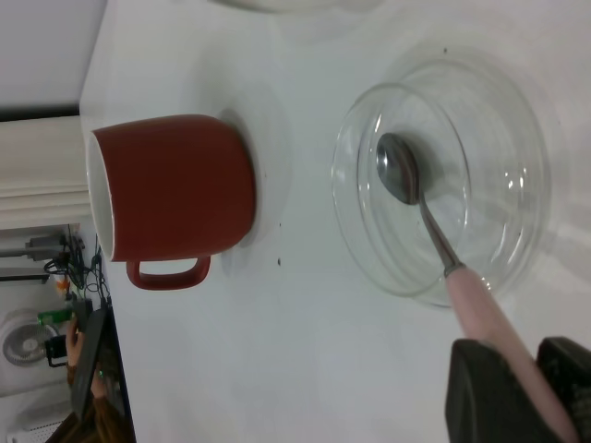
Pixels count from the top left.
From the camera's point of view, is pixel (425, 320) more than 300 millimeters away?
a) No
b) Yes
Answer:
a
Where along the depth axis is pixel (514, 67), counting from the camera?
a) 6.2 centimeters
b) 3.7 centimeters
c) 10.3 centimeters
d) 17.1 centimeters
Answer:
d
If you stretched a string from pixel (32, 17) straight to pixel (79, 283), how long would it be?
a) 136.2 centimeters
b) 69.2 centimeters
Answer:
a
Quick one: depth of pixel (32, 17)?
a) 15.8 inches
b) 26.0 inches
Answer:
b
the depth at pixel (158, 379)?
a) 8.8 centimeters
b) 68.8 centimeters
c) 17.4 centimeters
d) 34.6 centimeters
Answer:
b
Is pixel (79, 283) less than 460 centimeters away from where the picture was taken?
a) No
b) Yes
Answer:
b
